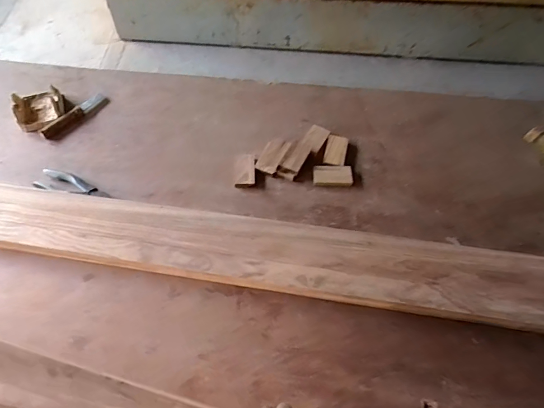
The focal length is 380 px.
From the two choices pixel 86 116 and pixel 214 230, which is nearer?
pixel 214 230

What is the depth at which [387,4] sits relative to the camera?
193.0 cm

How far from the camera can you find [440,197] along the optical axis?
2.790 ft

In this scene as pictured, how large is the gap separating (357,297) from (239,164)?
1.208ft

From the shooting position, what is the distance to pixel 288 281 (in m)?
0.70

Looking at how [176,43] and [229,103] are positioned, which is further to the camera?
[176,43]

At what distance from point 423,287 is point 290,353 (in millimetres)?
260

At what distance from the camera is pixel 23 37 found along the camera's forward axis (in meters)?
2.05

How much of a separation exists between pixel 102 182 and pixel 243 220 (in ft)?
1.12

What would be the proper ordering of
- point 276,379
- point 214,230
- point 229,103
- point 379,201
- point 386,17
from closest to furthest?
point 276,379
point 214,230
point 379,201
point 229,103
point 386,17

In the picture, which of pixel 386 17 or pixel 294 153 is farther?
pixel 386 17

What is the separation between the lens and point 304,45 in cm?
214.3

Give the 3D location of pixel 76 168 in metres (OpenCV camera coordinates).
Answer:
(-0.453, -0.083, 0.833)

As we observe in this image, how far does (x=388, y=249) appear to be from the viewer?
29.29 inches

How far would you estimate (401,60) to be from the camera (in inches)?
84.83

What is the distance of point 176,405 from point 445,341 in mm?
477

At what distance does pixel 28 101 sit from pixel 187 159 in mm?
470

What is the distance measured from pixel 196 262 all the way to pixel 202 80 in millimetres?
515

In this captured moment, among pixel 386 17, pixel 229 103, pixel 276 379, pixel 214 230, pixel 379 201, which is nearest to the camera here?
pixel 276 379

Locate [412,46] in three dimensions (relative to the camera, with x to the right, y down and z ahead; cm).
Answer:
(70.1, -80.6, 204.4)

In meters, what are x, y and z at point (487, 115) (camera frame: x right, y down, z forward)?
(0.510, -0.214, 0.987)

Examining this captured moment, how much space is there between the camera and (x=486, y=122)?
3.227 feet

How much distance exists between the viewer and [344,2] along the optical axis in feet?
6.41
